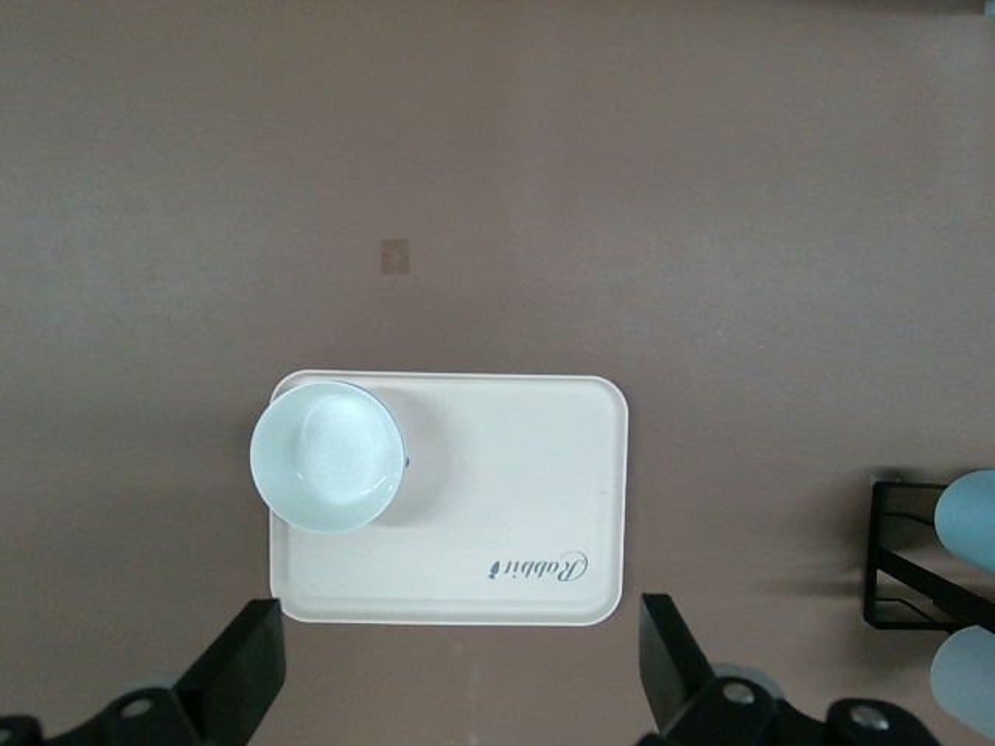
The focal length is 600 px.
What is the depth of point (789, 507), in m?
0.534
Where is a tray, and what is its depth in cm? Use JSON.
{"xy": [502, 527], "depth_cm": 52.7}
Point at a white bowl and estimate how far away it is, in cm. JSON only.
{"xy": [327, 451], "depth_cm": 50.4}
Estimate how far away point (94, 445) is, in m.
0.518
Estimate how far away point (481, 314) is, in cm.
51.8
